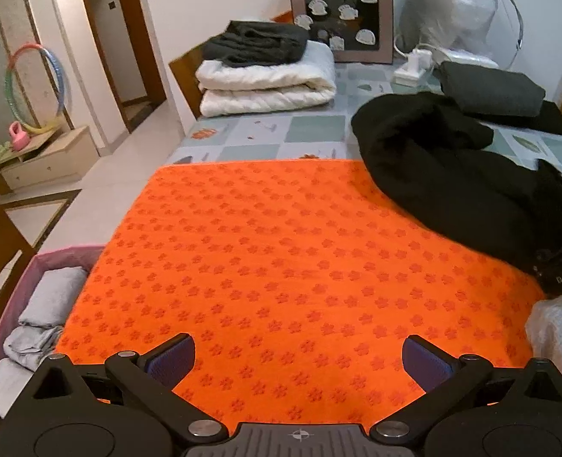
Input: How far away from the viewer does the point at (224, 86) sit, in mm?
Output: 548 mm.
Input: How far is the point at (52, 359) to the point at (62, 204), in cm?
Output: 255 cm.
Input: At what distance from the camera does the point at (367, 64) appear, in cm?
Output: 78 cm.
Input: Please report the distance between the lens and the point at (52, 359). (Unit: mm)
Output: 78 mm.
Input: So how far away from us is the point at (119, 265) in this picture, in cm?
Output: 35 cm.
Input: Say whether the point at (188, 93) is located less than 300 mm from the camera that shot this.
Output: Nope.
